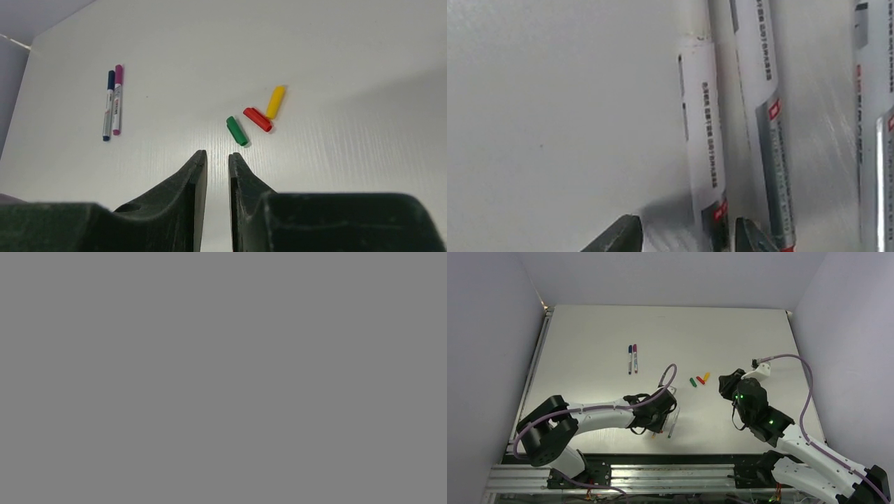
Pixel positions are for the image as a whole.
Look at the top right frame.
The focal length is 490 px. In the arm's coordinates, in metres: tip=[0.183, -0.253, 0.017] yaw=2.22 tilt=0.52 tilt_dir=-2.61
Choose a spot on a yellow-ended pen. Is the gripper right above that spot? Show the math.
Yellow-ended pen: pixel (699, 101)
Going straight down, the gripper lands at: (711, 230)
Gap right in the image ≈ -0.003 m
Gap up in the image ≈ 0.040 m
Image right, in the arm's axes = (cos(yaw), sin(yaw)) = (cos(2.22), sin(2.22)) = (-0.605, 0.797)
Image up, in the arm's axes = (-sin(yaw), cos(yaw)) = (-0.797, -0.605)
Move = gap right × image right + gap up × image up = -0.003 × (-0.605, 0.797) + 0.040 × (-0.797, -0.605) = (-0.030, -0.027) m
Target = tip + move = (0.183, -0.253) + (-0.030, -0.027) = (0.153, -0.280) m
Distance to move = √((-0.030)² + (-0.027)²) = 0.040 m
Lined up (within 0.02 m)? 0.040 ≥ 0.02, so no
